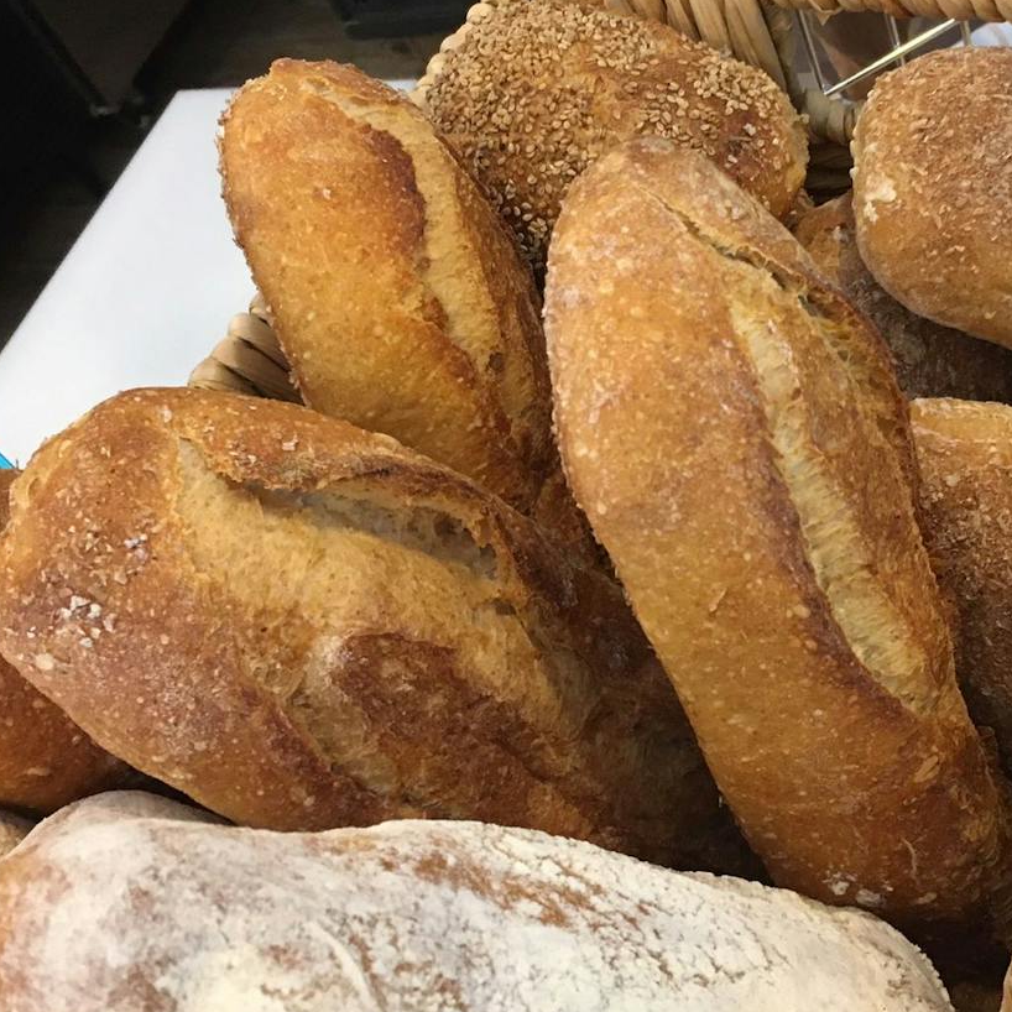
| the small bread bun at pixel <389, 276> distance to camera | 654 mm |
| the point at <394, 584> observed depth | 579 mm |
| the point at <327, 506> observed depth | 585 mm |
